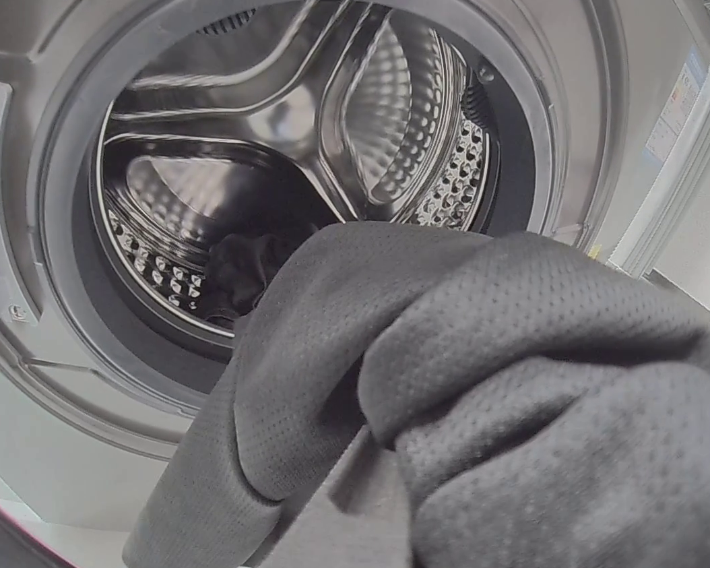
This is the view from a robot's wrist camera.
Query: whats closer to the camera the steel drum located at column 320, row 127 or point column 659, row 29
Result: It's point column 659, row 29.
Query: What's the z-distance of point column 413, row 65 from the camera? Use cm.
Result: 42.3 centimetres from the camera.
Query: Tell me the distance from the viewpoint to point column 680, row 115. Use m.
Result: Around 0.205 metres.
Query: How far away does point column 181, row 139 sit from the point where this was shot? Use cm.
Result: The camera is 39.3 centimetres from point column 181, row 139.
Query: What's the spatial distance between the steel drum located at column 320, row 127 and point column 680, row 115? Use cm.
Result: My estimate is 40.8 centimetres.
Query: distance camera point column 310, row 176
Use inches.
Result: 18.5 inches or so.
